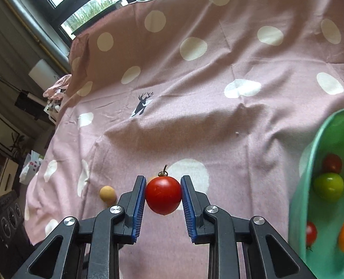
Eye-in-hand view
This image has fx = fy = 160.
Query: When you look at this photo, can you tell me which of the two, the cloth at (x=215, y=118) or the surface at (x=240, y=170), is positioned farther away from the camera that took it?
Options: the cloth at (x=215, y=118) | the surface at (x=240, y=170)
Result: the cloth at (x=215, y=118)
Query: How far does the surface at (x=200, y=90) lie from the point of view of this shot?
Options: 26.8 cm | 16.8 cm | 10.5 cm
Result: 26.8 cm
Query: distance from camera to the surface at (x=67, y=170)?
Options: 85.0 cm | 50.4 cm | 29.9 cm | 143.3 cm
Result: 29.9 cm
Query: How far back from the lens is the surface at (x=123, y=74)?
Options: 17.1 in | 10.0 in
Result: 17.1 in
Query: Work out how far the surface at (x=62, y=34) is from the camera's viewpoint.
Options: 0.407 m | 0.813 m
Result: 0.813 m
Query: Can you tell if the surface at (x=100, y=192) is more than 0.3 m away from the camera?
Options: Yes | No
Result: No
